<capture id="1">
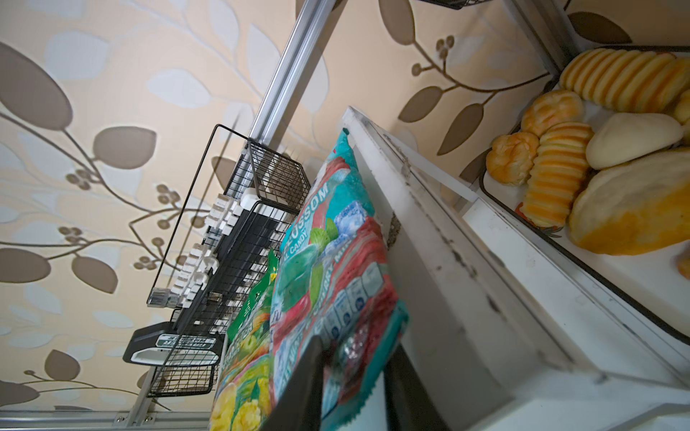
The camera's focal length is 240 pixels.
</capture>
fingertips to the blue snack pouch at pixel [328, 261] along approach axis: 36 mm.
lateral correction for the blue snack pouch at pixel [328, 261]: Left: 11 mm.
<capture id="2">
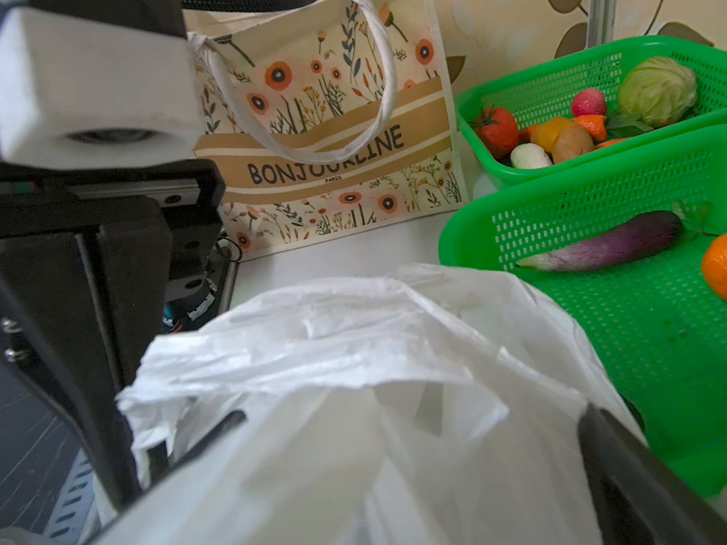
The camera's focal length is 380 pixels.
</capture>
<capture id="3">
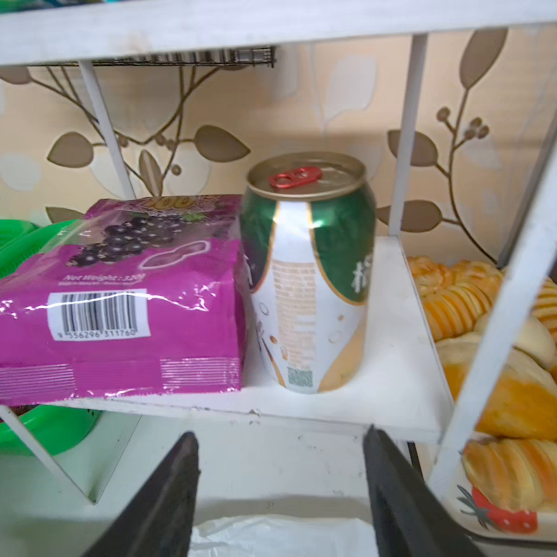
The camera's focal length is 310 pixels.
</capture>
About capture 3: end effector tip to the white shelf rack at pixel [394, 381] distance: 117 mm.
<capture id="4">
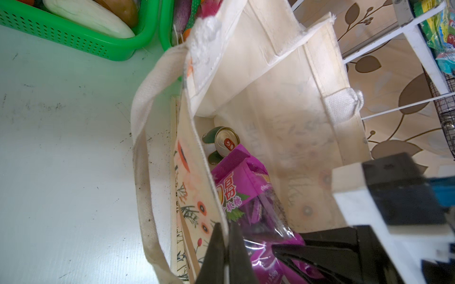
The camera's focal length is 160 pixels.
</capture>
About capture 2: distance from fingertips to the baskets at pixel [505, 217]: 323 mm.
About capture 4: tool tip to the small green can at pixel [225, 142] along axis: 188 mm.
